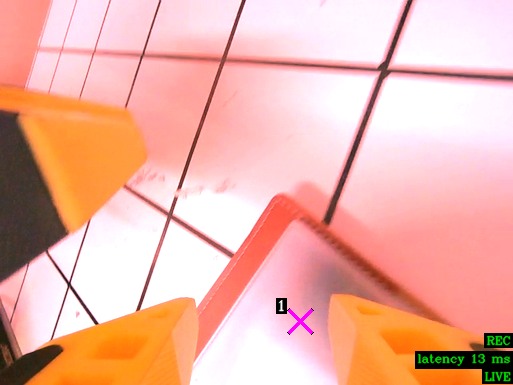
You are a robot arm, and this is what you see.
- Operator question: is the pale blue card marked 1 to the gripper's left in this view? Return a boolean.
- False
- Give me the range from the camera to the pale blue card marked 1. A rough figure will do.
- Approx. 5in.
